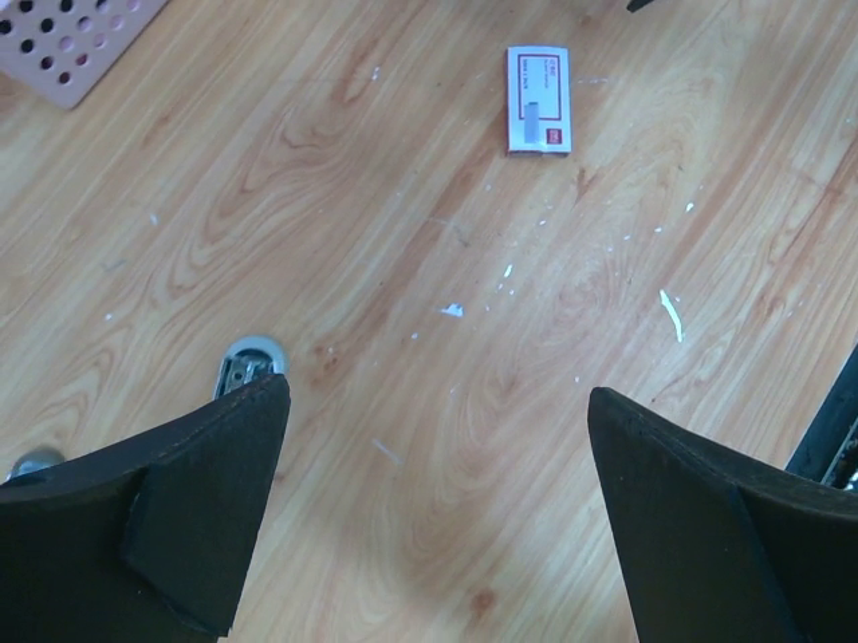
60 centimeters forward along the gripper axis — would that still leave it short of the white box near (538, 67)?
no

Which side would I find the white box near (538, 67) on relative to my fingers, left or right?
Confirmed: right.

